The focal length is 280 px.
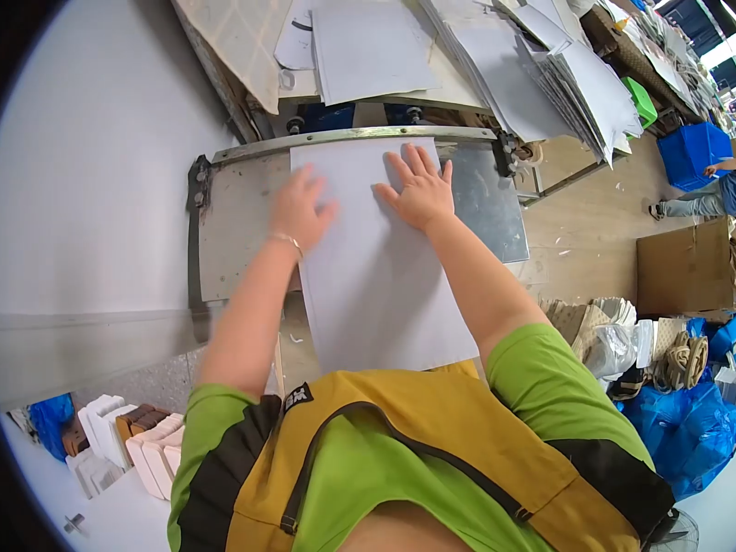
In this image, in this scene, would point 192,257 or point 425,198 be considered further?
point 192,257

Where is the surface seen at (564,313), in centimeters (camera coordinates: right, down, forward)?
(97.9, 19.6, 116.5)

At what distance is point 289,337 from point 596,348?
1.377 m

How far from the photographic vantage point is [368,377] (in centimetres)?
30.5

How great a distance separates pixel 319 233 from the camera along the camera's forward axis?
42.9 cm

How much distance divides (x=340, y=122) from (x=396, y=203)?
0.791m

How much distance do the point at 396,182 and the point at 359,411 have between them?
0.357 meters

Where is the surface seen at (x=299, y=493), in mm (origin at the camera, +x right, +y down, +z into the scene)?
(-60, 167, 166)

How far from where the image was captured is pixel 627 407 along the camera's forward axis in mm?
961

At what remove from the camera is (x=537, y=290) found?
4.231ft

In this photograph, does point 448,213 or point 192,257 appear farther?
point 192,257

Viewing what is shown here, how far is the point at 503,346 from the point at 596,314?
3.730ft

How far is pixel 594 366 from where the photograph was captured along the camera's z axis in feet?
2.940

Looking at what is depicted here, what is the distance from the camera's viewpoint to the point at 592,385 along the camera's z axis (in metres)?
0.175

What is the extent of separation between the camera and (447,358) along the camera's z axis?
1.439 feet

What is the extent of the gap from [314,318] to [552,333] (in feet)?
1.124

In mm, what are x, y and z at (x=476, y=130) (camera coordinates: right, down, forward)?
(210, -293, 483)

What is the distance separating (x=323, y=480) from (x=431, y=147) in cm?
52.0

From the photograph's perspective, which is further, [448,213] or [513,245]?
[513,245]

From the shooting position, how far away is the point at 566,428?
157 millimetres

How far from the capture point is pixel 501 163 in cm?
47.9
